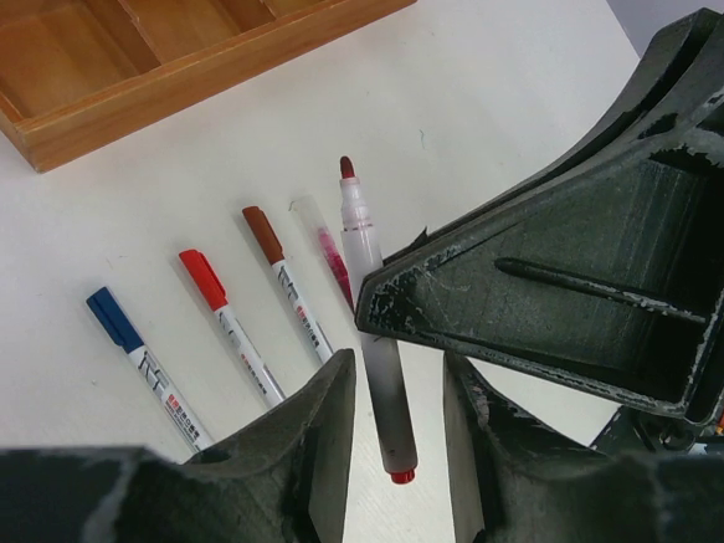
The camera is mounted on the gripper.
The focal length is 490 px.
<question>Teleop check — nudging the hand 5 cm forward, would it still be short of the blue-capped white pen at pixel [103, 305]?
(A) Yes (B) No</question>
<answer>A</answer>
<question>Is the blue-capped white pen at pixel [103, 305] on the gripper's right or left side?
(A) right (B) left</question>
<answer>B</answer>
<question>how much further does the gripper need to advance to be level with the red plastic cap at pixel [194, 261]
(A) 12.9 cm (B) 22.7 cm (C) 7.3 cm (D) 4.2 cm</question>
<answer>A</answer>
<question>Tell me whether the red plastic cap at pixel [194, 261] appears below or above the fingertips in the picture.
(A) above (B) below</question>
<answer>A</answer>
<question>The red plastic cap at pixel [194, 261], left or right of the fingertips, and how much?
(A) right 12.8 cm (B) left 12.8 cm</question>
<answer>B</answer>
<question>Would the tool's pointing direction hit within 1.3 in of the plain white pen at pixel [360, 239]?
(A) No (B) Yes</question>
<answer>A</answer>
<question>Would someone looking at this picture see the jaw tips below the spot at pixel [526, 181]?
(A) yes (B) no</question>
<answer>A</answer>
